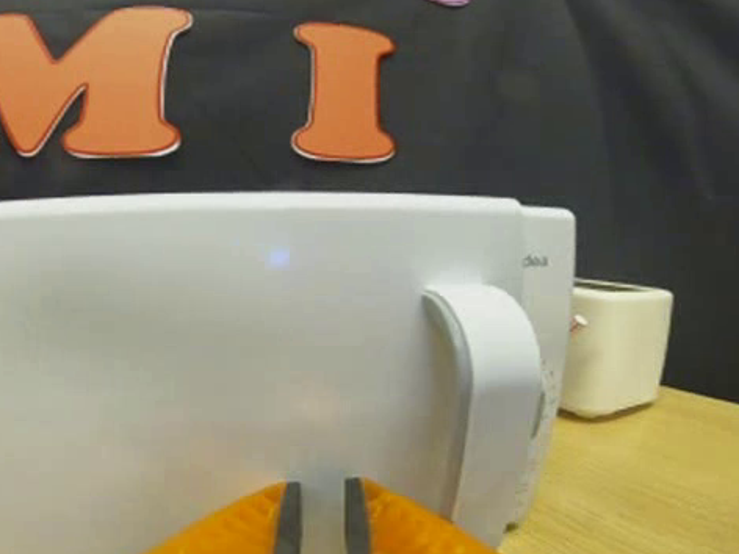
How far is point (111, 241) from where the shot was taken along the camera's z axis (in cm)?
12.8

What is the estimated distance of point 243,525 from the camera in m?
0.111

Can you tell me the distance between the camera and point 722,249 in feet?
2.716

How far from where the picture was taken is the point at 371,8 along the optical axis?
789mm

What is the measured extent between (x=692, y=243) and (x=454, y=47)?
0.649 metres

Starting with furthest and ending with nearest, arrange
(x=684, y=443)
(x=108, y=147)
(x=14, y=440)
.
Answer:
1. (x=108, y=147)
2. (x=684, y=443)
3. (x=14, y=440)

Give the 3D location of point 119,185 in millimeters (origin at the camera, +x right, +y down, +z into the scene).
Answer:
(-336, -145, 609)

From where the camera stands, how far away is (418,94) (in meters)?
0.826

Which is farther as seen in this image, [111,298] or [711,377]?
[711,377]

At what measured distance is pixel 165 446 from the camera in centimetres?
13.7

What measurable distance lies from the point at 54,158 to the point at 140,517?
0.617 metres

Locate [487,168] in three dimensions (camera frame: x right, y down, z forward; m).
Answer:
(0.222, -0.228, 0.892)

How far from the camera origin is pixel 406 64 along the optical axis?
0.816 m

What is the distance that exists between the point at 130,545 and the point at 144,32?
0.737 m

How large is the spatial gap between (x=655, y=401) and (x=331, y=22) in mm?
799

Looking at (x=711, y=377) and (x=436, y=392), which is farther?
(x=711, y=377)

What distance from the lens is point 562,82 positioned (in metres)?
0.985

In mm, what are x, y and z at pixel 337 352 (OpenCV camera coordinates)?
(-10, 26, 151)

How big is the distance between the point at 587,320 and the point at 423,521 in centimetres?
37.4

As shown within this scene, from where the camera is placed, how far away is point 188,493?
0.140 metres

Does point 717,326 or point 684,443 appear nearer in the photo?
point 684,443

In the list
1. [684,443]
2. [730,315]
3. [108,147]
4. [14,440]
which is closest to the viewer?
[14,440]

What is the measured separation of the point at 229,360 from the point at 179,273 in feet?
0.108
